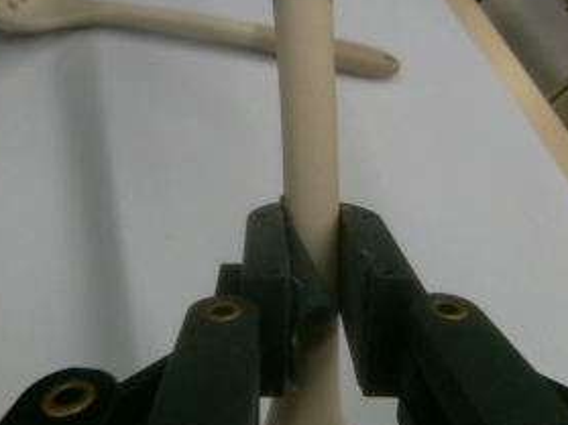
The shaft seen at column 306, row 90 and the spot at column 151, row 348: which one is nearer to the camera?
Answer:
the shaft seen at column 306, row 90
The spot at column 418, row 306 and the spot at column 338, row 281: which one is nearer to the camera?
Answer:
the spot at column 418, row 306
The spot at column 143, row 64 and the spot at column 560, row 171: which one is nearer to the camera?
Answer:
the spot at column 143, row 64
